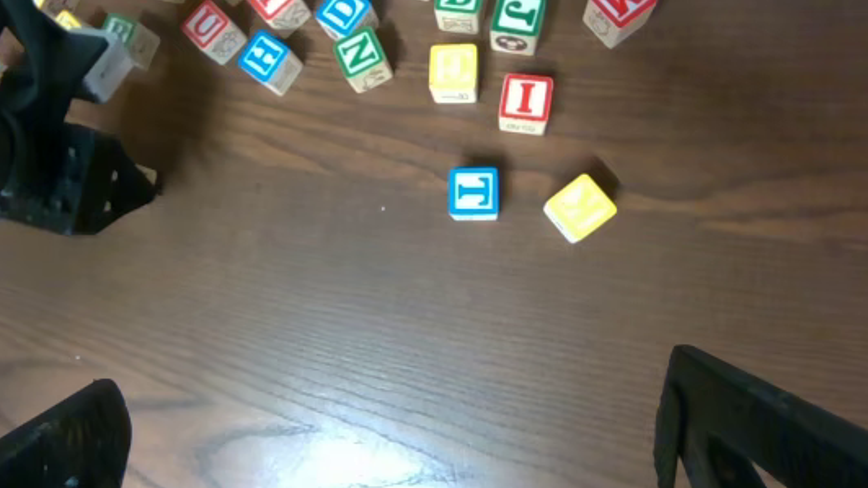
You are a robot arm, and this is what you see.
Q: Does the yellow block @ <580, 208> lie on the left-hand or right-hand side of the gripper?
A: Right
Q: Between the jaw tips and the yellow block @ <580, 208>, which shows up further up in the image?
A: The yellow block @ <580, 208>
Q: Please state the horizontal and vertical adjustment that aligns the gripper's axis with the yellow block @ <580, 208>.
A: 12.1 centimeters to the right, then 5.8 centimeters down
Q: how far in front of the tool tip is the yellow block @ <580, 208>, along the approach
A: 21.9 centimeters
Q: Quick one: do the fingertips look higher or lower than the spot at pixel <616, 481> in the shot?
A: Higher
